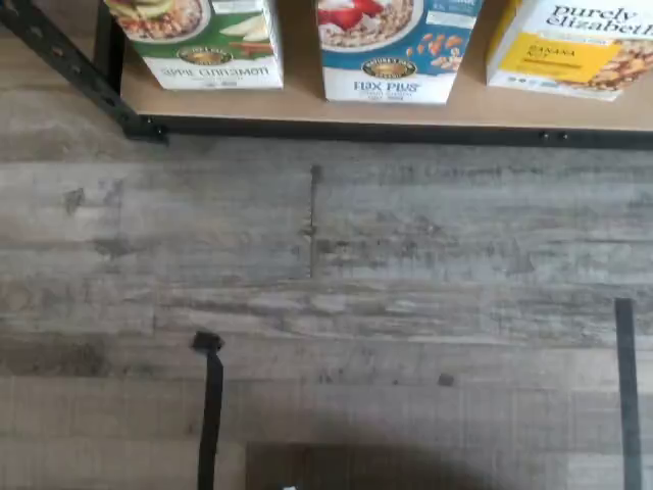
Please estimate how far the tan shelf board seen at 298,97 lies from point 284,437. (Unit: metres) approx 0.372 metres
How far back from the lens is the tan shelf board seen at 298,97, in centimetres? The depth is 65.0 centimetres.
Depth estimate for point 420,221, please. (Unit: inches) Approximately 27.9 inches.
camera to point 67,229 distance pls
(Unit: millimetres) I'd estimate 726 millimetres.
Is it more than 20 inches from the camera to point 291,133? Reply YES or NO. YES.
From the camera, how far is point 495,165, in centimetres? I'd say 71.4 centimetres.
